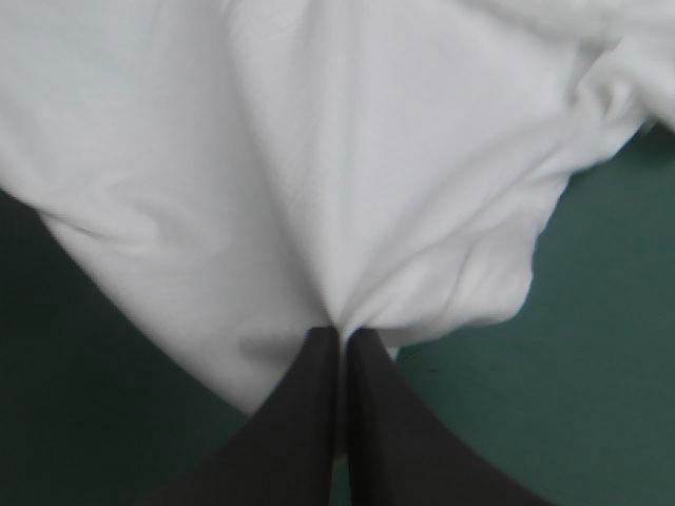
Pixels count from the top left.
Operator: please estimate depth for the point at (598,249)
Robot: Close to 288 millimetres.
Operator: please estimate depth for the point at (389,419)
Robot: Close to 81 millimetres.
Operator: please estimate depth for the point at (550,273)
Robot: Close to 287 millimetres.
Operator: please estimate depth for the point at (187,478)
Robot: Close to 64 millimetres.
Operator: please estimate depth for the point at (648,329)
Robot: Close to 279 millimetres.
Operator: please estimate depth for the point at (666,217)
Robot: Close to 289 millimetres.
